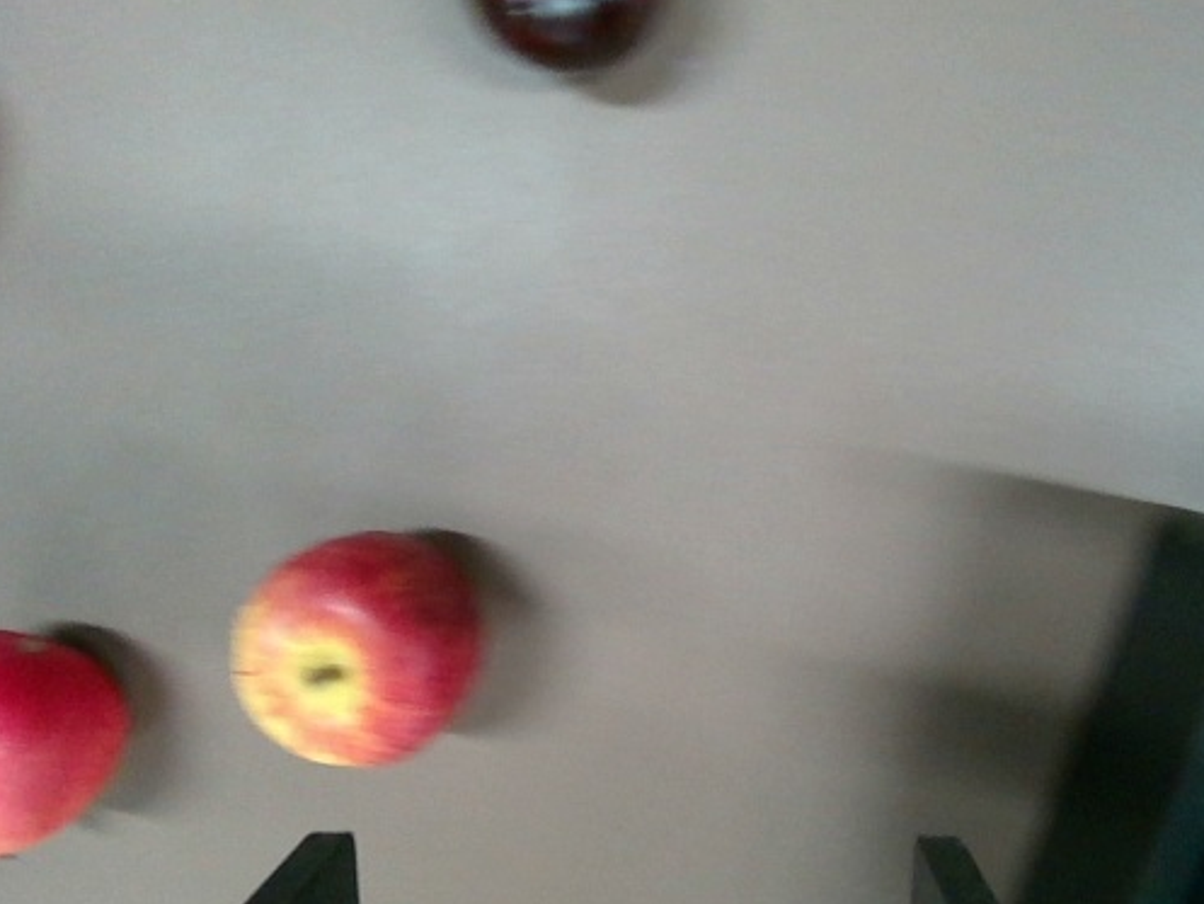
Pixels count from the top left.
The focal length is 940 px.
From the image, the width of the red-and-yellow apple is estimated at 0.076 metres.
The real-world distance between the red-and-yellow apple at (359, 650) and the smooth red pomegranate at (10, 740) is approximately 0.138 metres.
